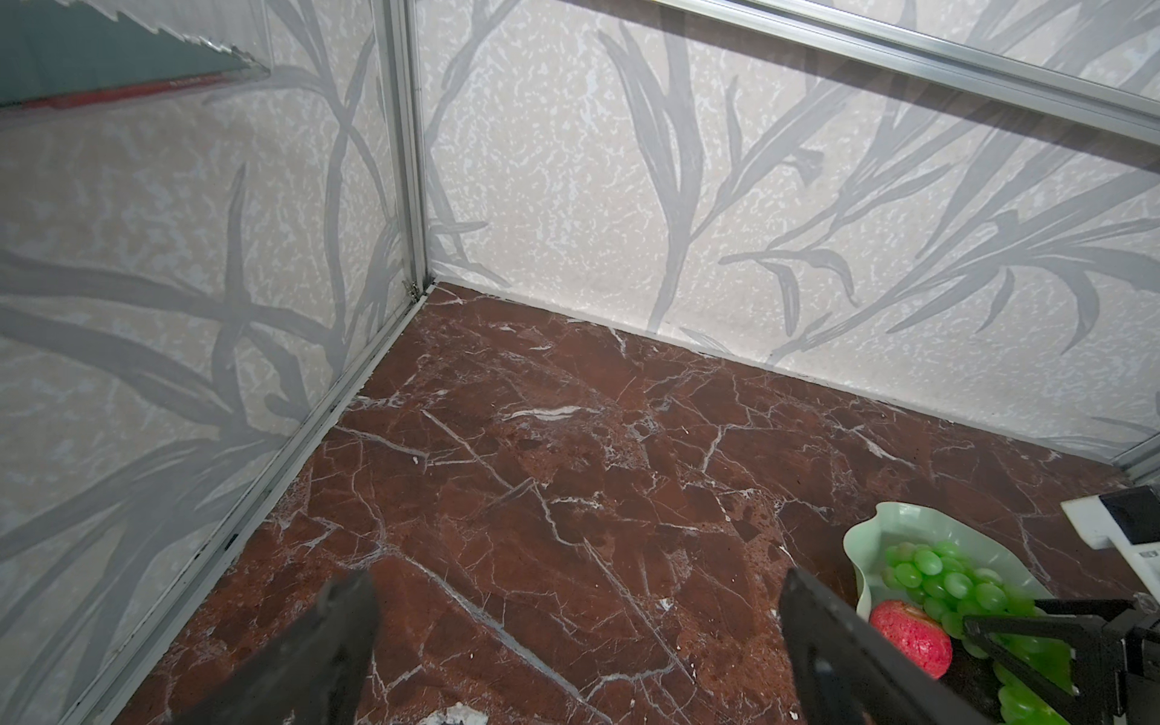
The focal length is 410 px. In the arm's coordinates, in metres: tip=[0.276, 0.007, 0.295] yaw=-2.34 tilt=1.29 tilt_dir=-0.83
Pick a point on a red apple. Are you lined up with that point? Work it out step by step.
Red apple: pixel (900, 620)
Spot straight below the gripper: below the picture
Error right in the picture ≈ 0.335 m
Error up in the picture ≈ 0.078 m
Picture right, in the arm's axes = (cos(yaw), sin(yaw)) = (cos(-2.34), sin(-2.34)) = (-0.696, -0.718)
Picture up, in the arm's axes = (-sin(yaw), cos(yaw)) = (0.718, -0.696)
Move = error right × picture right + error up × picture up = 0.335 × (-0.696, -0.718) + 0.078 × (0.718, -0.696) = (-0.177, -0.295) m
Target = tip + move = (0.276, 0.007) + (-0.177, -0.295) = (0.099, -0.288) m
Length of the move = √((-0.177)² + (-0.295)²) = 0.344 m
Lined up (within 0.02 m)? 0.344 ≥ 0.02, so no
